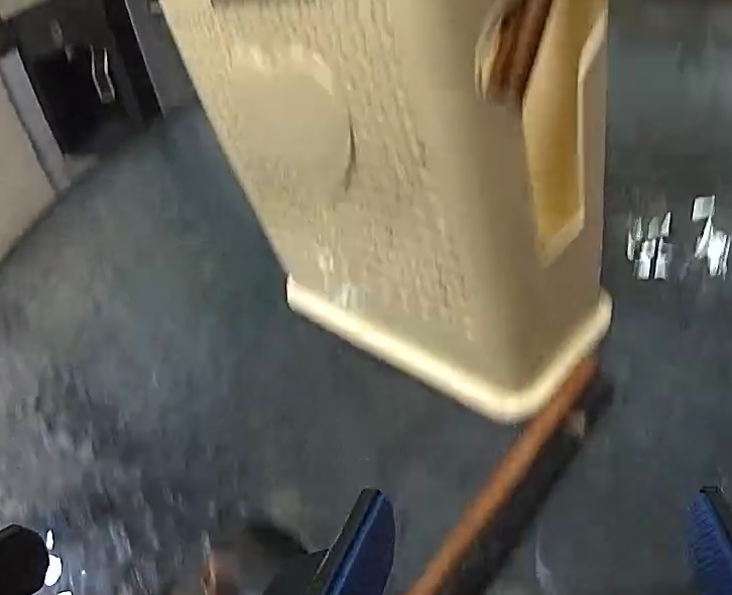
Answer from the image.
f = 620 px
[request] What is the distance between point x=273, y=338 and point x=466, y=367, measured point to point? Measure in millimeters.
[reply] Close to 99mm.
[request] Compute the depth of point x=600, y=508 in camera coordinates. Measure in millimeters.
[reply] 165mm, roughly.
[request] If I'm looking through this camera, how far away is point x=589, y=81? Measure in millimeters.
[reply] It's roughly 150mm from the lens.
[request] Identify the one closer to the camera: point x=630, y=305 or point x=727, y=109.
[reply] Point x=630, y=305 is closest.
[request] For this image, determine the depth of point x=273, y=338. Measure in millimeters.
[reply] 268mm or so.
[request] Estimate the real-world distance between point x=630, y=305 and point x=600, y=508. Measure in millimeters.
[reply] 88mm or so.
